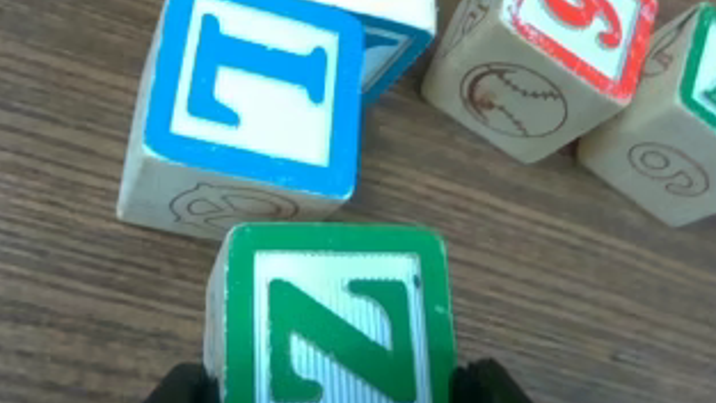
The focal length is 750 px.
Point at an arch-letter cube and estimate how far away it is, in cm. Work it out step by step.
Location: (243, 129)
Edges: (141, 92), (358, 135)
Size in the image = sqrt((358 - 141)^2 + (135 - 92)^2) = 221 px
Actual size: about 3.1 cm
Depth = focal length * actual size / size in the image = 750 * 3.1 / 221 = 10.5 cm
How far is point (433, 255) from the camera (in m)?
0.098
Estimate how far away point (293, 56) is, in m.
0.107
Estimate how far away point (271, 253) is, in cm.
9.2
